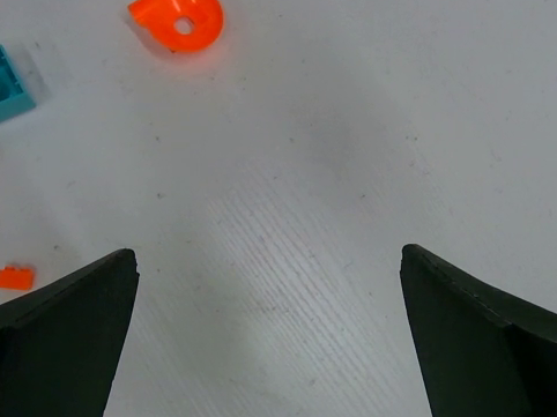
> A person stands across from the camera looking straight at it. To that person, is the tiny orange block seen at (10, 278) on the left or right side of the orange round lego seen at (180, 13)?
right
> Does moving the orange round lego seen at (180, 13) to the image centre require increasing its x-coordinate?
yes
> If the tiny orange block seen at (10, 278) were slid straight up to the top edge of the photo, would it still be in the left half?
yes
